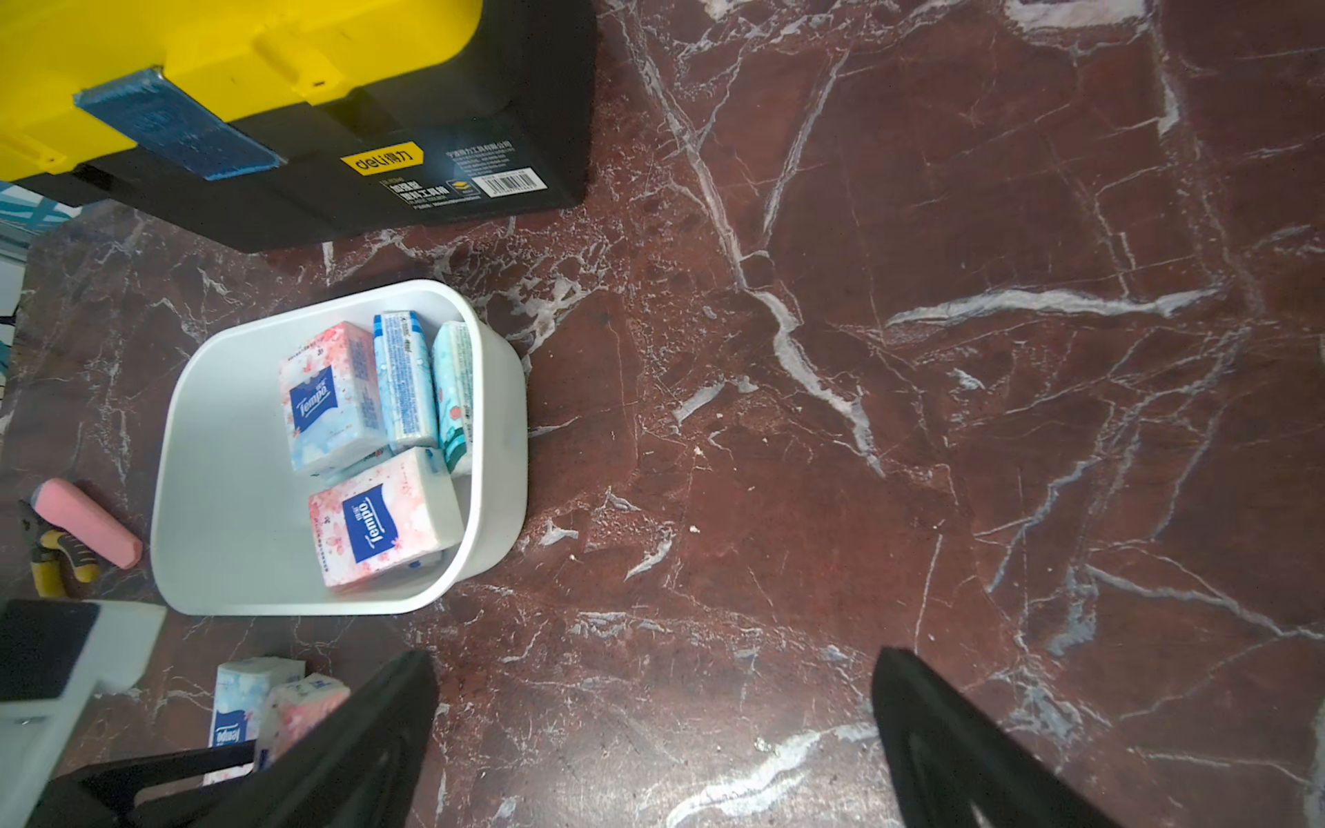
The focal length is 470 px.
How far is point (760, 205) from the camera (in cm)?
27.6
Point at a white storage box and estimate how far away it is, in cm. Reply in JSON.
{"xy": [232, 533], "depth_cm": 32.6}
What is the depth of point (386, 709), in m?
0.080
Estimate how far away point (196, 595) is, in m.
0.280
